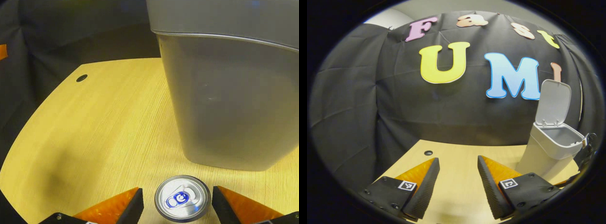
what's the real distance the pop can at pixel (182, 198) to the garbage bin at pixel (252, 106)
Looks like 11.2 cm.
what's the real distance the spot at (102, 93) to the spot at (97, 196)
Looks like 33.7 cm.
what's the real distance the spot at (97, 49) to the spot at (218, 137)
Looks like 62.8 cm.
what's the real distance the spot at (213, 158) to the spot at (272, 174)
Looks like 12.4 cm.
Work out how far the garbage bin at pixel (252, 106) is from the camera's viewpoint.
Estimated at 10.4 cm.
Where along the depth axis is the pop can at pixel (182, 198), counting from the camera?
It's about 12.0 cm away.
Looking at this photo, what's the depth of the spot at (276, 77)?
The depth is 7.4 cm.
